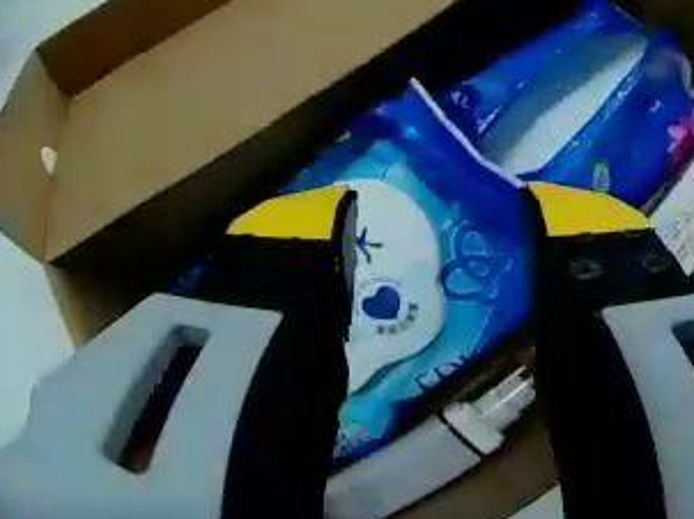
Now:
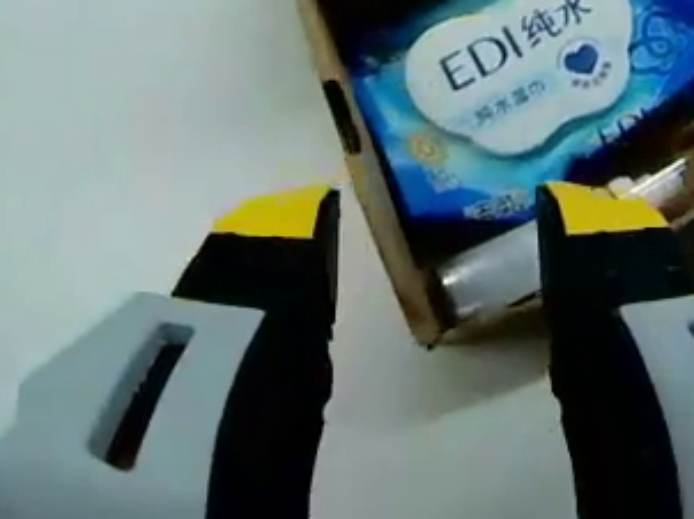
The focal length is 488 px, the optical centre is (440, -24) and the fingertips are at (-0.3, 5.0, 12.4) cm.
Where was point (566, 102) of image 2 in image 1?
[374, 350]
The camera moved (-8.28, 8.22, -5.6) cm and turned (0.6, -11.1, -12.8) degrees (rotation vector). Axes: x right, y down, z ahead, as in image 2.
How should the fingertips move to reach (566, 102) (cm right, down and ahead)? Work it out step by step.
Match in image 1: (374, 350)
Lens distortion: too large to triangulate
Depth by eye ≈ 20.4 cm
Right of the camera ≈ 5.5 cm
Down from the camera ≈ 5.5 cm
Offset = (right, down, depth) − fingertips = (5.5, 5.5, 20.4) − (-0.3, 5.0, 12.4) = (5.8, 0.5, 8.0) cm
Between the fingers? no
